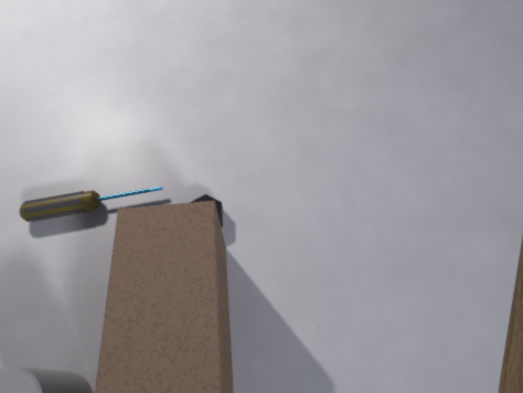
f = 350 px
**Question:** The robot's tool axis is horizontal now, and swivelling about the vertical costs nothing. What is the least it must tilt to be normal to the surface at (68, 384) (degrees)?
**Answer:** 0

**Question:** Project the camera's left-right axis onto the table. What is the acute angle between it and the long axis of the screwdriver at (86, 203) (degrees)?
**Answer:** 12

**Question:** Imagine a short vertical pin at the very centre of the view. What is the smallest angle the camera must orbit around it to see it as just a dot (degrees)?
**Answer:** 29

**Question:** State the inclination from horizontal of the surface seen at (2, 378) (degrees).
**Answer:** 0

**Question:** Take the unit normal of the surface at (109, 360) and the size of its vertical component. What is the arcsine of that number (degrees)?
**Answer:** 90

